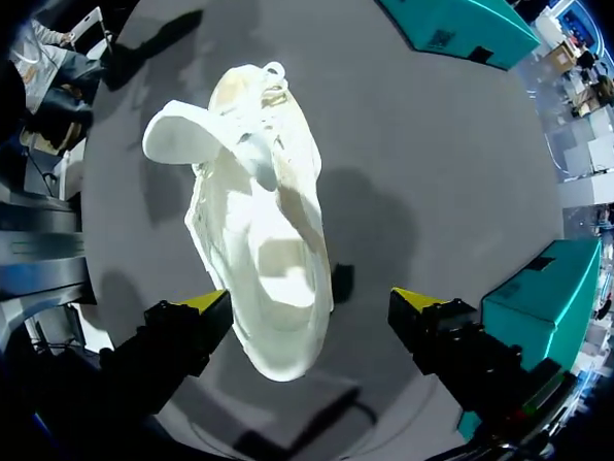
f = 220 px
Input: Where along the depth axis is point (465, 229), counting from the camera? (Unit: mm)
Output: Roughly 231 millimeters from the viewpoint.
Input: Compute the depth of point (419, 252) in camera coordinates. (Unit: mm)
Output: I'd estimate 231 millimeters.
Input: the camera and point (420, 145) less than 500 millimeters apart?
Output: yep
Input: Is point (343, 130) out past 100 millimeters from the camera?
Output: yep
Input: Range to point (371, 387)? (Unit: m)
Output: Its depth is about 0.234 meters.
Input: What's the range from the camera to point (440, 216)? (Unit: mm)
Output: Looks like 231 millimeters.
